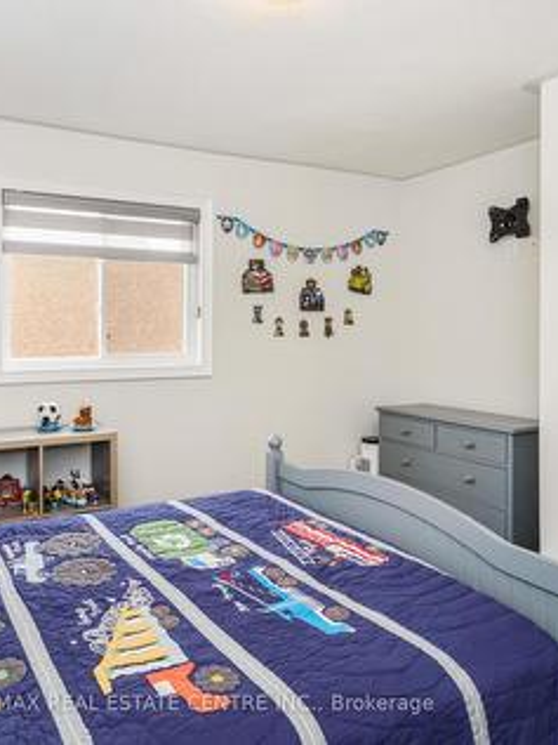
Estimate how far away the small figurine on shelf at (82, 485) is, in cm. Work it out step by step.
Endpoints: (79, 469), (79, 508)
Actual size ≈ 20.4 cm
Size in the image = 508 − 469 = 39 px
Focal length ≈ 600 px
Depth = focal length × actual size ÷ size in the image = 600 × 20.4 ÷ 39 = 313.8 cm
